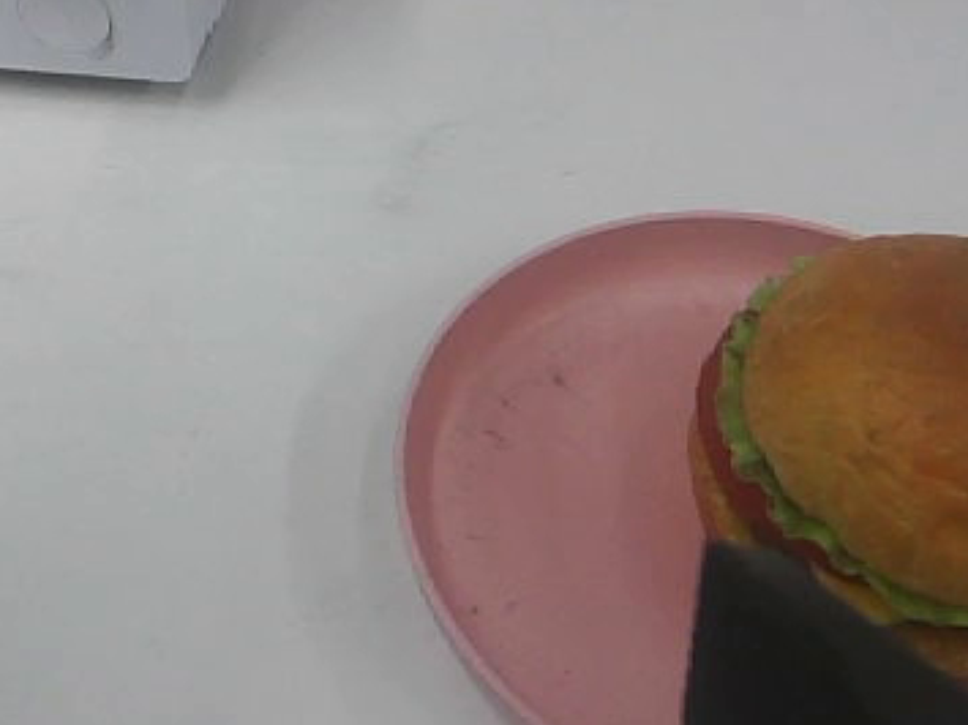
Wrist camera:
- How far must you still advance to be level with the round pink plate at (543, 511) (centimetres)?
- approximately 26 centimetres
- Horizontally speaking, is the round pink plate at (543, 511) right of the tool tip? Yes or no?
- yes
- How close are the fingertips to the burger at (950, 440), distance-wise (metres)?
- approximately 0.25 metres
